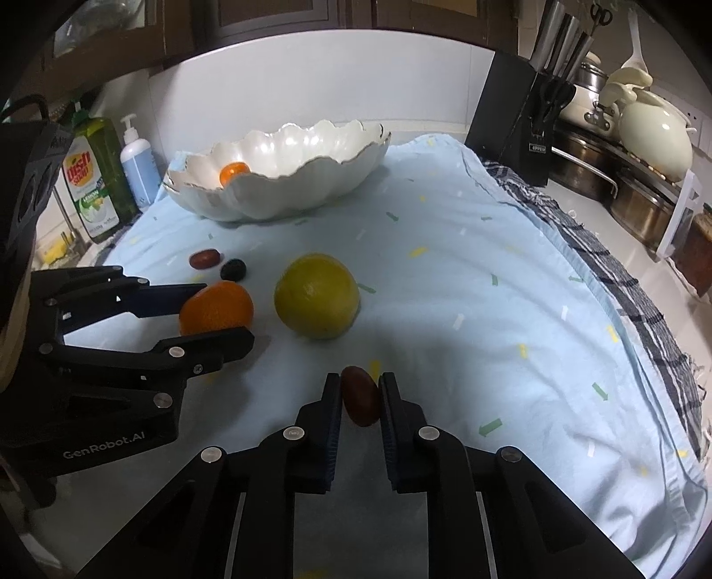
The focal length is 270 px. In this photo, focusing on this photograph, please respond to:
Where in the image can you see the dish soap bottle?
(95, 177)

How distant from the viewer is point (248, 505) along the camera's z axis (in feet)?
0.150

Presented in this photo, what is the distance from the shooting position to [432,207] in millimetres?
276

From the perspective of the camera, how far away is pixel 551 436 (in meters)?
0.108

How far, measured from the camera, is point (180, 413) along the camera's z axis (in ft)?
0.418

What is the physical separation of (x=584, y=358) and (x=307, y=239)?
0.795 feet

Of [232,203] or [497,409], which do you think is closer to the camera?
[497,409]

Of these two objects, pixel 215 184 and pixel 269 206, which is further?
pixel 215 184

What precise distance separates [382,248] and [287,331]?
10.6cm

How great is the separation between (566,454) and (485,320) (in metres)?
0.102

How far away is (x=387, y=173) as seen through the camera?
348mm

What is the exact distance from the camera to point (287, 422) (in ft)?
0.419

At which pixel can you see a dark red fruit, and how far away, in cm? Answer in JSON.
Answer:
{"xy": [362, 396], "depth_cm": 11.4}

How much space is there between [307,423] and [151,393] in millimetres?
55

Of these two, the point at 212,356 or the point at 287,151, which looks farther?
the point at 287,151

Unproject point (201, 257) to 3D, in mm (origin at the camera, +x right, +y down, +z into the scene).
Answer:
(-143, -44, 217)

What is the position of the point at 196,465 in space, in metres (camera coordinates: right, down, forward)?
(-0.045, 0.043, 0.056)

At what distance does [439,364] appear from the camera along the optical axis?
0.485 ft

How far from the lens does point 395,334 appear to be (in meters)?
0.164
